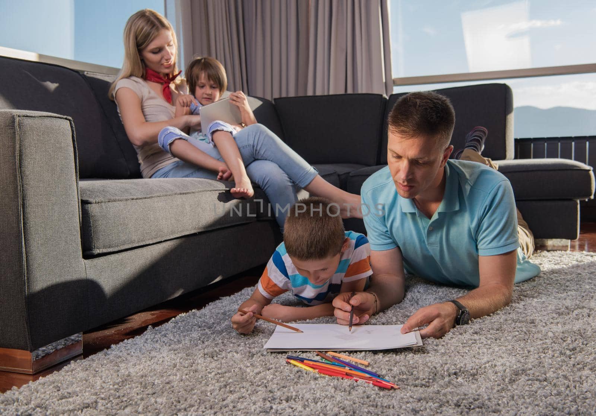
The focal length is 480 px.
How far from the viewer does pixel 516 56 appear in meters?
3.72

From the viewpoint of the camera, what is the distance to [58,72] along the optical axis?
1904mm

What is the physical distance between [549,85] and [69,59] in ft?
11.0

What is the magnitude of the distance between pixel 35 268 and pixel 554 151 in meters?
3.44

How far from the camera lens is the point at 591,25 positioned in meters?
3.55

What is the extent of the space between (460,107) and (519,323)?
1849 millimetres

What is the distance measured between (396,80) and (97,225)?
3.24m

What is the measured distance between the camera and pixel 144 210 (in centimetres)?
132

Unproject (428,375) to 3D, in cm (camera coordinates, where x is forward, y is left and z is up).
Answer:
(90, -24, -31)

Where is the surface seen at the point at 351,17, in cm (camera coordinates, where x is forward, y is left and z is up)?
(380, -42, 150)

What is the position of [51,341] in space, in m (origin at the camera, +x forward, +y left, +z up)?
(1.07, 0.54, -0.29)

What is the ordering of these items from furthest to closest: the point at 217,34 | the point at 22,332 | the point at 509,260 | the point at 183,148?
the point at 217,34, the point at 183,148, the point at 509,260, the point at 22,332

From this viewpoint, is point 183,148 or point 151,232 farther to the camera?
point 183,148

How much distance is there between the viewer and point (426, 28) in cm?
397

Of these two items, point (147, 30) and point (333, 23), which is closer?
point (147, 30)

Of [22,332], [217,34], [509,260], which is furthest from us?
[217,34]

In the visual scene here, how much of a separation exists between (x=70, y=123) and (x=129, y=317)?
2.08 feet

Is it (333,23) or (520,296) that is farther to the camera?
(333,23)

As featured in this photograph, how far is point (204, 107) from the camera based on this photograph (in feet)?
6.25

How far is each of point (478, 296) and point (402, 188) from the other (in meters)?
0.33

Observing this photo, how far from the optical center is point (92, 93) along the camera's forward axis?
79.4 inches

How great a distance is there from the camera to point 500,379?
87 cm

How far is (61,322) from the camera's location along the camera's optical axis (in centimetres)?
109
